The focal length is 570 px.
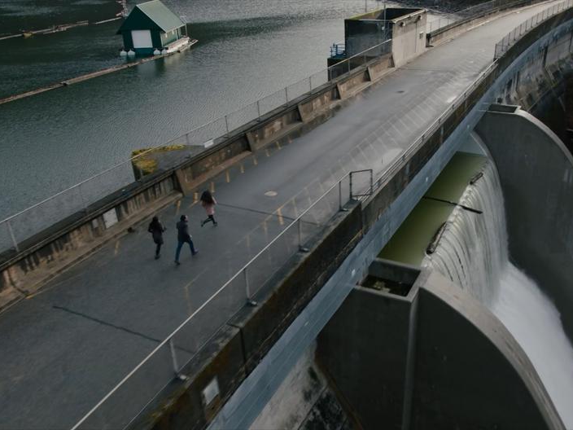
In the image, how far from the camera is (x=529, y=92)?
116 ft

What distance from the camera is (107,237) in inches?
435

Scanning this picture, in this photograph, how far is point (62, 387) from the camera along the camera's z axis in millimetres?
7478

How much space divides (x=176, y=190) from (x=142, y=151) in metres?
2.12

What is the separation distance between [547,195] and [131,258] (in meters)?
16.8

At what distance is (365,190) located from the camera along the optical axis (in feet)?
39.6

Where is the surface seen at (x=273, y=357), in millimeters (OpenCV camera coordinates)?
(-192, 2201, 8872)

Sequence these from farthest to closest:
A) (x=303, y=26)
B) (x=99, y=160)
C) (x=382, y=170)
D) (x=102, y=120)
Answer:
(x=303, y=26) → (x=102, y=120) → (x=99, y=160) → (x=382, y=170)

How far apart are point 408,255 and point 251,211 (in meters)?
6.04

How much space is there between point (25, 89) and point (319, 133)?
36125 mm

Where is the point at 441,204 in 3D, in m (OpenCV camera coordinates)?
(5.32, -0.38, 19.37)

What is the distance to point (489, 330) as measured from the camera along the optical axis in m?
12.1

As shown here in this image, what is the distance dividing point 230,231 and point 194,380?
4551 millimetres

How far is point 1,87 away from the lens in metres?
46.5

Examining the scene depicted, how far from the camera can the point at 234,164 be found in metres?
14.8

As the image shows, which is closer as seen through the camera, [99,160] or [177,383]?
[177,383]

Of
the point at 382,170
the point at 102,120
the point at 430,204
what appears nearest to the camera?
the point at 382,170

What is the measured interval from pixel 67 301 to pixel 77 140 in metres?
26.6

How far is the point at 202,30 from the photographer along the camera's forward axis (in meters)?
73.7

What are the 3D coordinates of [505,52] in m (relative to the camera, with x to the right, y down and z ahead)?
(10.03, -7.46, 25.76)

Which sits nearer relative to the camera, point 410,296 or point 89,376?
point 89,376

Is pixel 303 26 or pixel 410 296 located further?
pixel 303 26

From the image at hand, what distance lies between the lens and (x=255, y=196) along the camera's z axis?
12.9m
